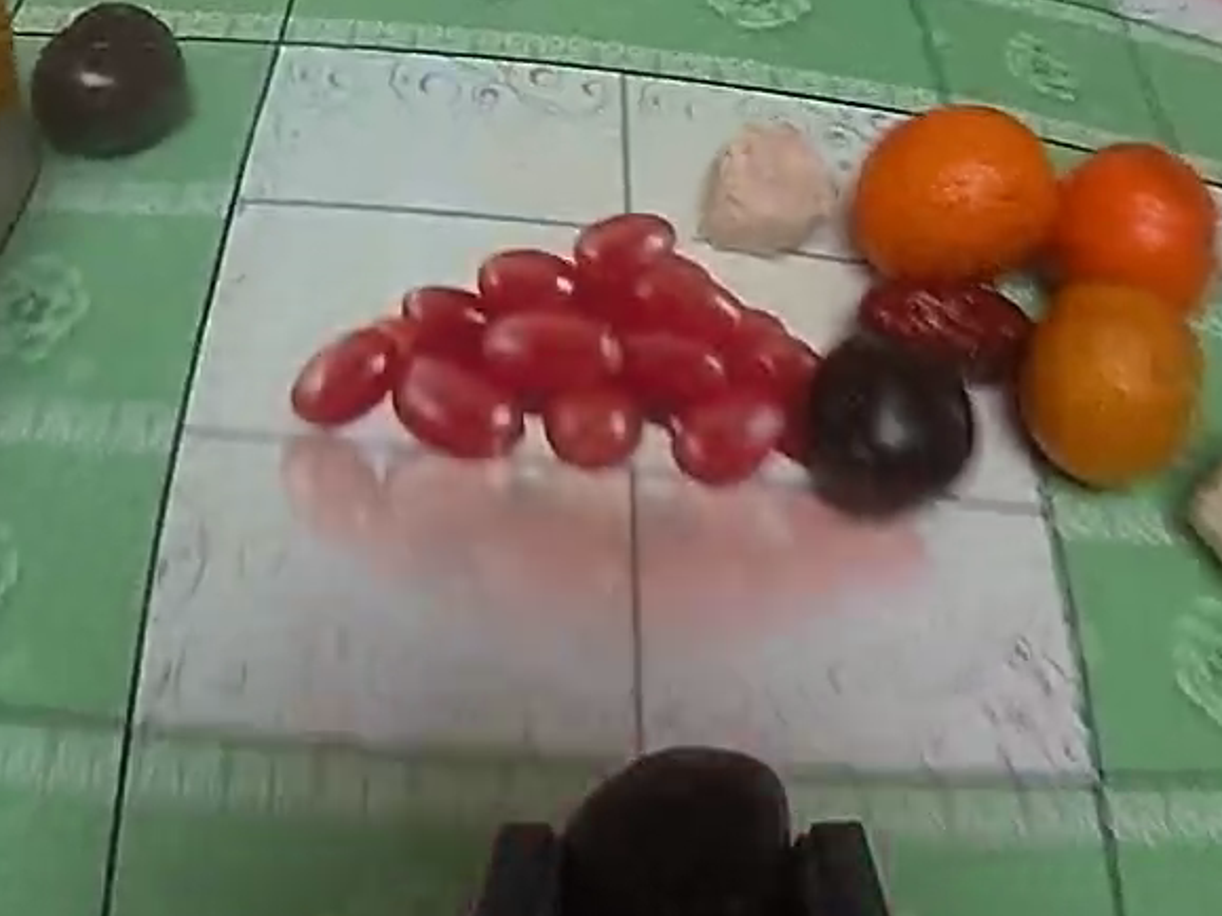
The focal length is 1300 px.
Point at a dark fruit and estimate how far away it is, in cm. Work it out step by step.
Position in the image: (674, 849)
Edge pixels: (560, 887), (792, 887)
Apparent size = 792 - 560 = 232 px
Actual size ≈ 2.1 cm
Distance from the camera = focal length · actual size / apparent size = 1300 · 2.1 / 232 = 11.8 cm
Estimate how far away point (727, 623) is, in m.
0.181
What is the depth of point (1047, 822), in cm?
17.5
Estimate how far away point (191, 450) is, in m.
0.179
